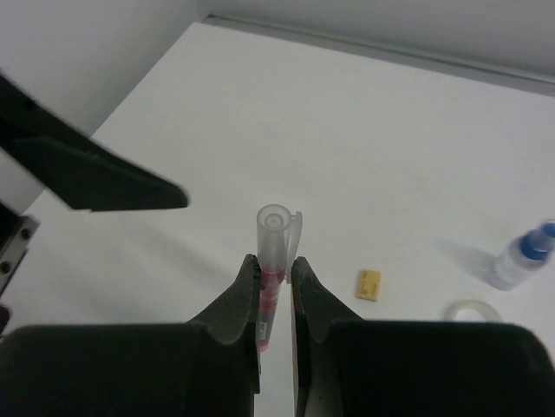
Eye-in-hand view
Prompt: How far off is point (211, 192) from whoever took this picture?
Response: The camera is 20.3 inches from point (211, 192).

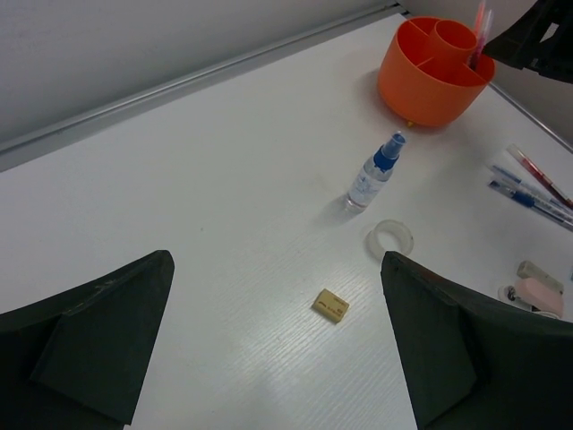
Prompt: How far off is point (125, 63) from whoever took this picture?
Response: The camera is 18.3 inches from point (125, 63).

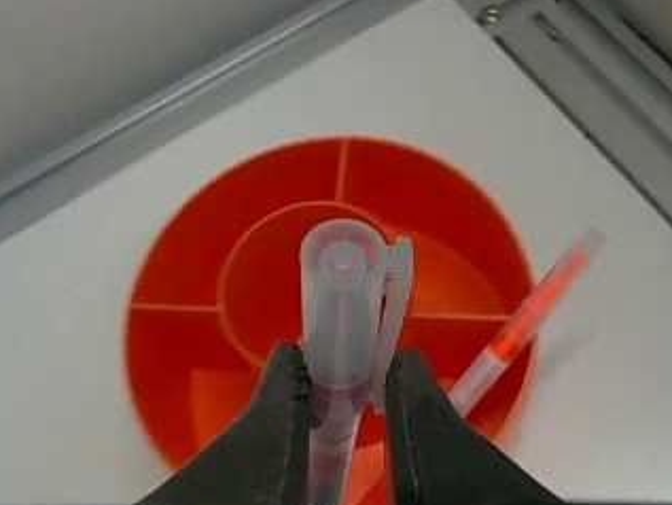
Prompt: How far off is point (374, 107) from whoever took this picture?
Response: The camera is 17.6 inches from point (374, 107).

